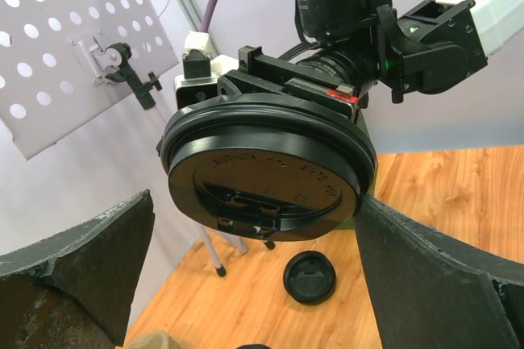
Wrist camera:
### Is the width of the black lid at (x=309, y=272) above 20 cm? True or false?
false

